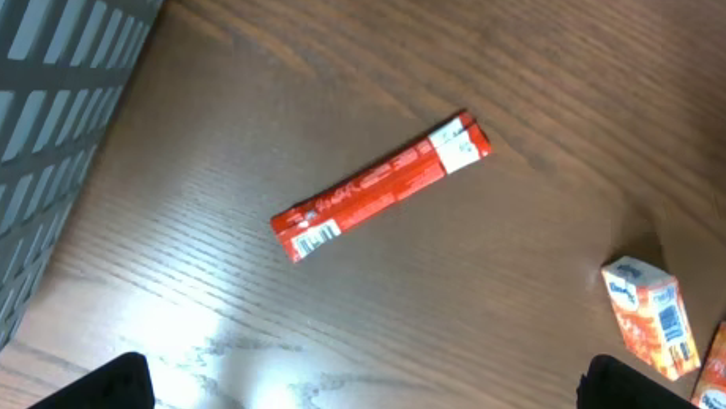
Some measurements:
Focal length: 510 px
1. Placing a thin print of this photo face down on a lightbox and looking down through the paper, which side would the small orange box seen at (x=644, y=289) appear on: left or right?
left
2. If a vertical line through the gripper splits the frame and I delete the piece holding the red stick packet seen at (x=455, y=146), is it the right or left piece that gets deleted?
right
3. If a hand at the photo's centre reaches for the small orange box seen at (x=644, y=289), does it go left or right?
right
